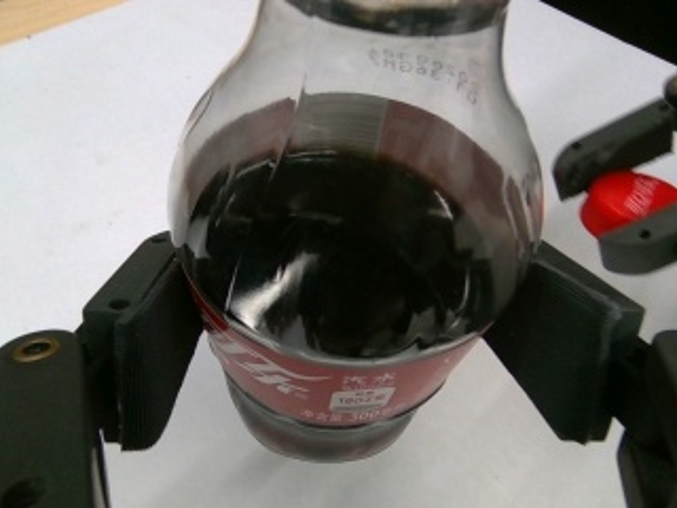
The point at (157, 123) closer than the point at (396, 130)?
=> no
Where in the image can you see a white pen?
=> no white pen visible
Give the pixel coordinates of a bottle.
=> (356, 236)
